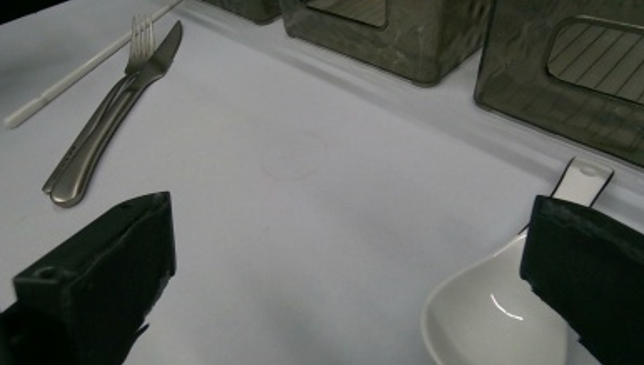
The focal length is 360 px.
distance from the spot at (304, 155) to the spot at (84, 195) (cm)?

The direct distance between the spot at (304, 155) and the spot at (84, 195) works out to 13.5 centimetres.

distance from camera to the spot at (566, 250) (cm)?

The spot at (566, 250) has a depth from the camera of 7.4 centimetres.

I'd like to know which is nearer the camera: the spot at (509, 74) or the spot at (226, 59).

Comparing the spot at (509, 74) and the spot at (226, 59), the smaller distance from the camera belongs to the spot at (509, 74).

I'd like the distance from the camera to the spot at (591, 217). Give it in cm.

The camera depth at the spot at (591, 217) is 7.1 centimetres.

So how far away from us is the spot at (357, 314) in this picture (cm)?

The spot at (357, 314) is at a depth of 14.5 centimetres.

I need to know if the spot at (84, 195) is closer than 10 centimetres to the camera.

no

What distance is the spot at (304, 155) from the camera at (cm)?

Looking through the camera, the spot at (304, 155) is about 20.9 centimetres away.

